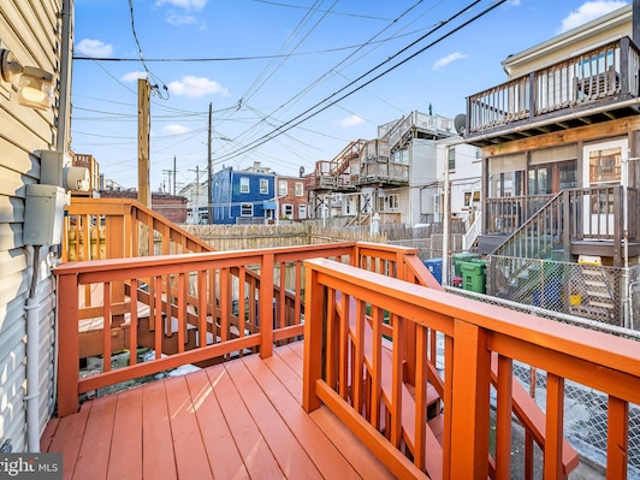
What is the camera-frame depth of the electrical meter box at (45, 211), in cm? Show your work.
Edge pixels: (44, 184), (44, 246)
True size parallel to the image plane ≈ 31.3 cm
Apparent size = 246 - 184 = 62 px
Focal length ≈ 320 px
Distance from the camera = focal length * true size / apparent size = 320 * 31.3 / 62 = 161.5 cm
